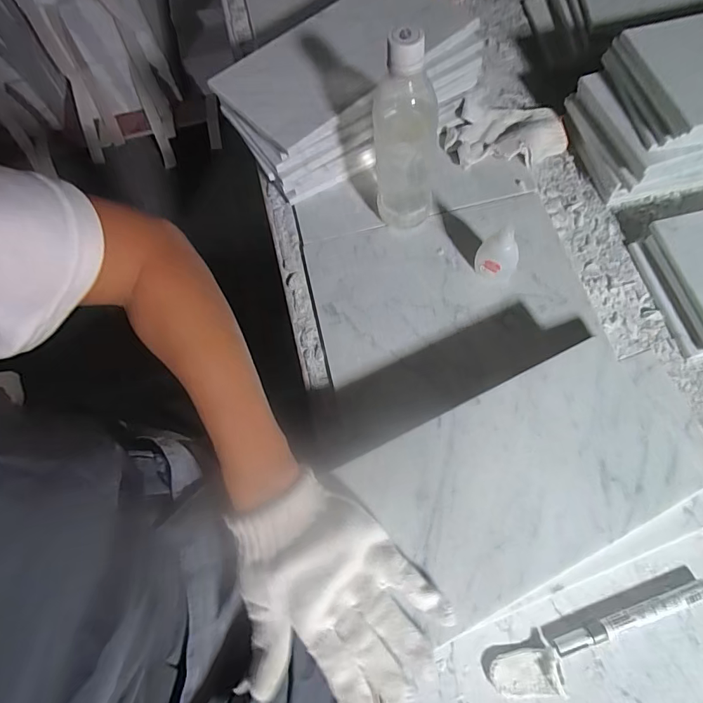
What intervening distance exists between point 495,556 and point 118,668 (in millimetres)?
252

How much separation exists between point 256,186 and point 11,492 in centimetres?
164.7

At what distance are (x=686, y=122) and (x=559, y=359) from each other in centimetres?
28.6

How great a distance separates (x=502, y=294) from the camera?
476 mm

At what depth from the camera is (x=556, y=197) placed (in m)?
0.54

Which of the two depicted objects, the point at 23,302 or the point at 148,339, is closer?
the point at 23,302

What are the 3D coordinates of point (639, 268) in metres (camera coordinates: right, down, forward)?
(0.348, -0.099, 0.484)

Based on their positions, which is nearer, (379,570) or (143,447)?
(379,570)

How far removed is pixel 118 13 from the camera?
1303mm

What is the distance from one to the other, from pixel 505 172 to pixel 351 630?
52.9cm

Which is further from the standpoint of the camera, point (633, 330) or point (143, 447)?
point (633, 330)

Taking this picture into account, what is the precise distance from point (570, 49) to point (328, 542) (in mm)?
744

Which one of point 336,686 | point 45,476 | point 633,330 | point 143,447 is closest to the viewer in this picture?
point 45,476

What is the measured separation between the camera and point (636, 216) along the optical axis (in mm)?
514

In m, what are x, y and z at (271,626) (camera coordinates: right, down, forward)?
(-0.054, 0.191, 0.297)

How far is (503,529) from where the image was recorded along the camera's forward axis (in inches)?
12.94

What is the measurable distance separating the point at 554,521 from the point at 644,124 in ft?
1.47

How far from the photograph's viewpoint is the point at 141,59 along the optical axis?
1406 mm

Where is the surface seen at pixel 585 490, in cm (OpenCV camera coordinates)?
(19.2, 11.4, 33.0)

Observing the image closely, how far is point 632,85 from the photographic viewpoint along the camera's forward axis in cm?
46.4

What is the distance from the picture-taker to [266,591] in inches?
11.73

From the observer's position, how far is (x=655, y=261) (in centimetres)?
47.0

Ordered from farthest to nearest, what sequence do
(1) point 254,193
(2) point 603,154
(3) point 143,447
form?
1. (1) point 254,193
2. (2) point 603,154
3. (3) point 143,447
